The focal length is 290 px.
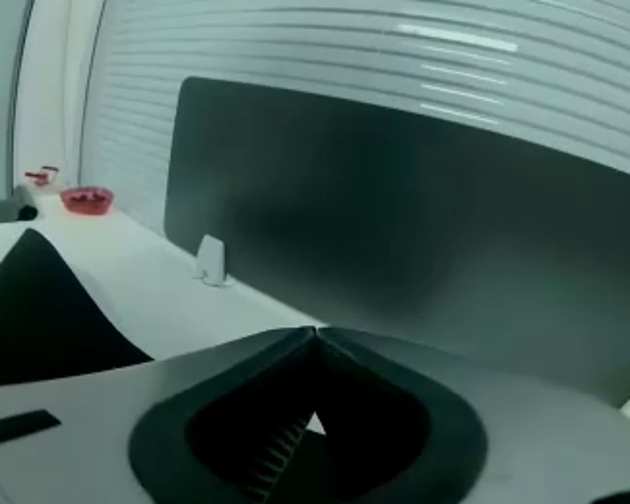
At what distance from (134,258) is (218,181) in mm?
171

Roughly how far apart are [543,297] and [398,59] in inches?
10.68

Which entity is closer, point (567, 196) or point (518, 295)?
point (567, 196)

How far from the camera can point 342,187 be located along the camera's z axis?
278 mm

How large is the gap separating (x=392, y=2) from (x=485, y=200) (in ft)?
0.74

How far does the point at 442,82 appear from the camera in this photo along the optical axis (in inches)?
9.43

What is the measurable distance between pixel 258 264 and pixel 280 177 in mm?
110

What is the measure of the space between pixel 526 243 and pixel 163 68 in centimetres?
54.0

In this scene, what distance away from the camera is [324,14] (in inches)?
10.34

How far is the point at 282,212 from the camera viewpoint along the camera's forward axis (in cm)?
31.6

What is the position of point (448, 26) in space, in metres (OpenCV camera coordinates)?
(0.135, -0.217, 0.217)

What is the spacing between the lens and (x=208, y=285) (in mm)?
376

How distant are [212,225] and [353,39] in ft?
0.92

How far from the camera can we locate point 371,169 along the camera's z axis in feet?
0.85

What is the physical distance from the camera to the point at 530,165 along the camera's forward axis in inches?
7.98

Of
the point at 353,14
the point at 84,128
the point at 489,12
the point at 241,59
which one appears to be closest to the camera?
the point at 489,12

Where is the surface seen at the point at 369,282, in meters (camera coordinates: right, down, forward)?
(0.054, 0.031, 0.298)

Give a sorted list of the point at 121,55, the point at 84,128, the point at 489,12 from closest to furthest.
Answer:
the point at 489,12, the point at 121,55, the point at 84,128

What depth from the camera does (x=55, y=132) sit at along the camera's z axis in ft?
4.09

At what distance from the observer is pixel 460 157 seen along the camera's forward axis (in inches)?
8.87

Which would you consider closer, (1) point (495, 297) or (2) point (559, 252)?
(2) point (559, 252)

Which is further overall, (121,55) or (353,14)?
(121,55)

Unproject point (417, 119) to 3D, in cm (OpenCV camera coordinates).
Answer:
(9.1, -11.3, 22.9)
